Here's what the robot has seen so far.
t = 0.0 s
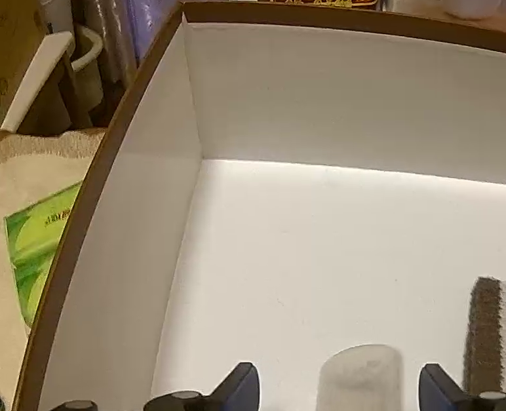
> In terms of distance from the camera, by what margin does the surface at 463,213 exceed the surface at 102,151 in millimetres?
113
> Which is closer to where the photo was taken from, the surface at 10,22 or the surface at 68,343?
surface at 68,343
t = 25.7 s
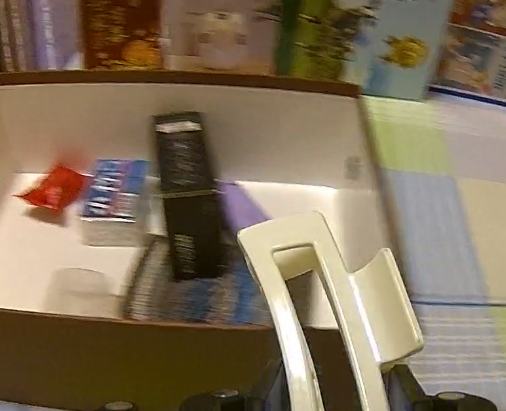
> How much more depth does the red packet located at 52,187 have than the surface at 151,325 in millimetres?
203
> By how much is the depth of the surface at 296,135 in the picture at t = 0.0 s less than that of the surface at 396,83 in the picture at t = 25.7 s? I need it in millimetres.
316
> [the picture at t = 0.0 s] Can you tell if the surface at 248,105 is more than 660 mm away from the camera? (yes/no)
no
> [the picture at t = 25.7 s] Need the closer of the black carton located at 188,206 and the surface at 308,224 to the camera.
surface at 308,224
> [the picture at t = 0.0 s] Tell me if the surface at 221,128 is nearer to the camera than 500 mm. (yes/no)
yes
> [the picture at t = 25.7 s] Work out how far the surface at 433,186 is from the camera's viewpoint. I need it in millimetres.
501
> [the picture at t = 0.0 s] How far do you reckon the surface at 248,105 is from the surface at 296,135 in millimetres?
36
